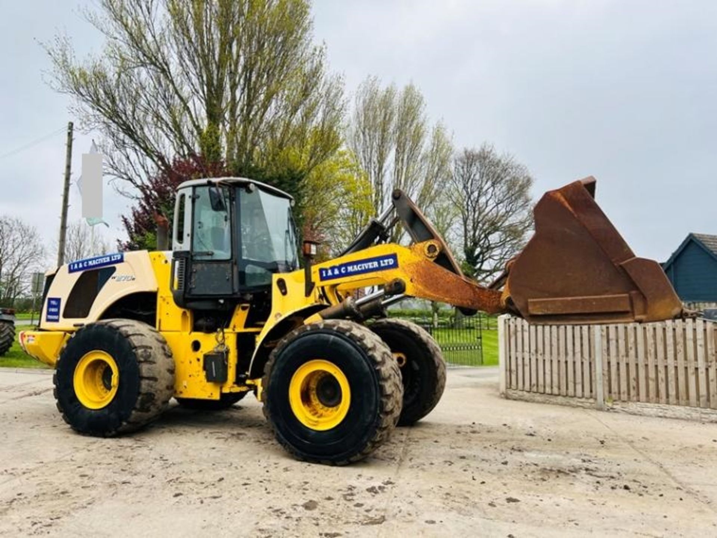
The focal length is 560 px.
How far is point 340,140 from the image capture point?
1922 centimetres

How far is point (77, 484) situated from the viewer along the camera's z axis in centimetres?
425

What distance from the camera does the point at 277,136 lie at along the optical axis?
59.7 feet

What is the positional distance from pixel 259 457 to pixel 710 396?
6.13 m

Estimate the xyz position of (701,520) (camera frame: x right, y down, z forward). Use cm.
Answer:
(226, 166, 367)

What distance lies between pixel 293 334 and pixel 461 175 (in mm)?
35390

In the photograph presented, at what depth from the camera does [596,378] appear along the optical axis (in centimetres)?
844

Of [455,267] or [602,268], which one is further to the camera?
[455,267]

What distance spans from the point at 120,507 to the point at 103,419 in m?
2.27

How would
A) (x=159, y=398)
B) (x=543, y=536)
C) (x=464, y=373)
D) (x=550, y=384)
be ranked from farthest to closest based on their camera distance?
1. (x=464, y=373)
2. (x=550, y=384)
3. (x=159, y=398)
4. (x=543, y=536)

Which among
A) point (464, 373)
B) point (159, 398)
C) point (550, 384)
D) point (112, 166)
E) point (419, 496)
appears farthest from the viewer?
point (112, 166)

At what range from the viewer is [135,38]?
17050 mm

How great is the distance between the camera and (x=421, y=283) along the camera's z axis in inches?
205

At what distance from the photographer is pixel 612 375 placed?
8.31 meters

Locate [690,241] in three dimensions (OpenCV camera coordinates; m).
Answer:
(14.03, -1.17, 23.53)

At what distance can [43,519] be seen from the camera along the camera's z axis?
3.53m

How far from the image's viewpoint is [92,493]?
404cm

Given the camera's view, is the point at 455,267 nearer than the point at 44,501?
No

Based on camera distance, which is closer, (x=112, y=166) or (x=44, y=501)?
(x=44, y=501)

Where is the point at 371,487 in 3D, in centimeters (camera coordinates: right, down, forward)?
(10, 164, 418)

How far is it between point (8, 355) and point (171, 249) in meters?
10.3

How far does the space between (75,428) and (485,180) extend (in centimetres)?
3545

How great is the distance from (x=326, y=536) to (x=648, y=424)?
5.65m
